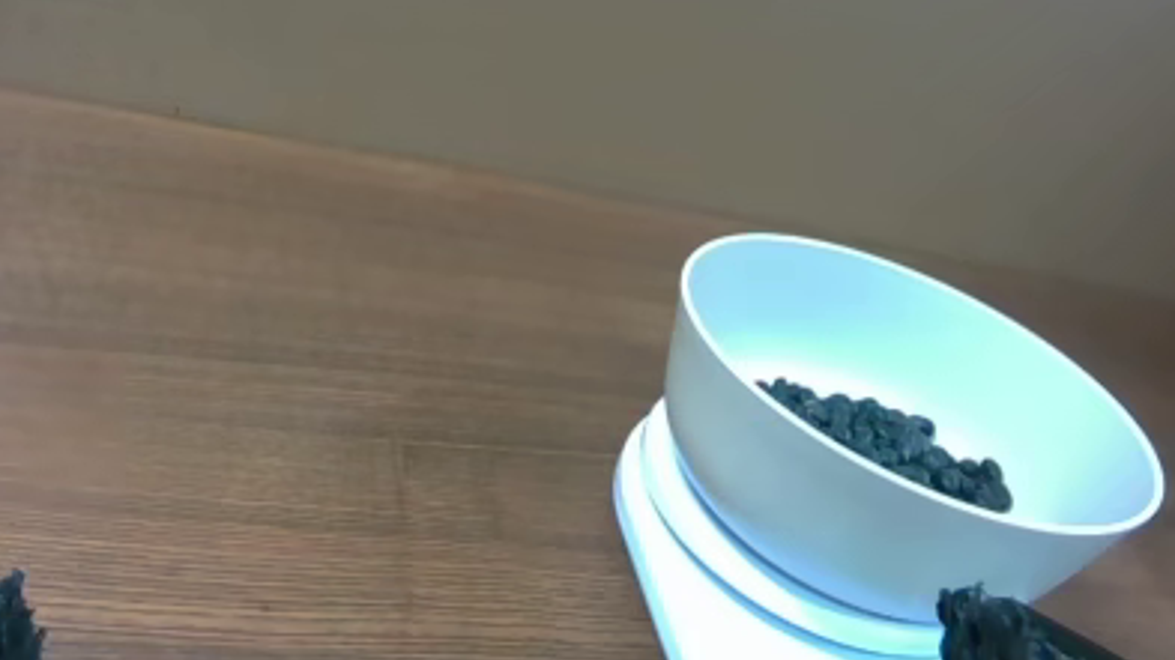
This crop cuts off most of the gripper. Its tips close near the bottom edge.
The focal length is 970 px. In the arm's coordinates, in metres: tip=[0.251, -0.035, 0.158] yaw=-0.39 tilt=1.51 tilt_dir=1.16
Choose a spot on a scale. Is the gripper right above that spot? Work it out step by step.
Scale: at (704, 625)
Where the gripper would land: below the image
Gap right in the image ≈ 0.103 m
Gap up in the image ≈ 0.153 m
Image right, in the arm's axes = (cos(yaw), sin(yaw)) = (cos(-0.39), sin(-0.39)) = (0.925, -0.380)
Image up, in the arm's axes = (-sin(yaw), cos(yaw)) = (0.380, 0.925)
Move = gap right × image right + gap up × image up = 0.103 × (0.925, -0.380) + 0.153 × (0.380, 0.925) = (0.153, 0.102) m
Target = tip + move = (0.251, -0.035) + (0.153, 0.102) = (0.404, 0.067) m
Distance to move = √(0.153² + 0.102²) = 0.184 m
Lined up (within 0.02 m)? 0.184 ≥ 0.02, so no
